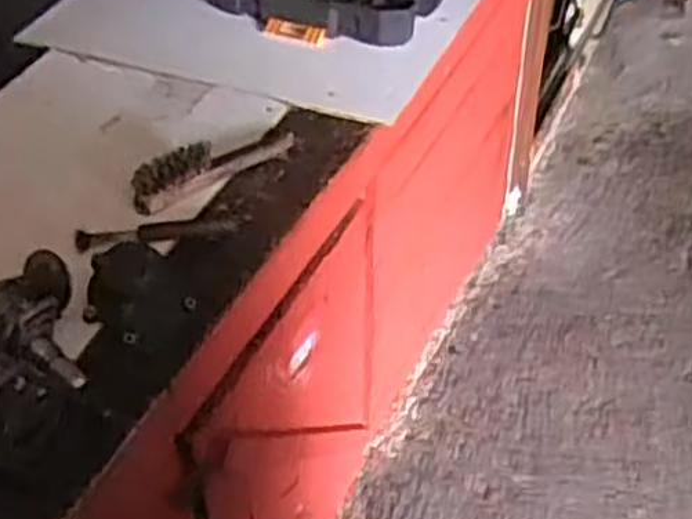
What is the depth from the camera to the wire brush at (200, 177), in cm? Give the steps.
Edges: (133, 209), (294, 133)
Actual span parallel to the image plane ≈ 20.3 cm
Apparent span = √((294 − 133)² + (209 − 133)²) = 178 px
Focal length ≈ 940 px
Depth = focal length × actual span ÷ apparent span = 940 × 20.3 ÷ 178 = 107.2 cm
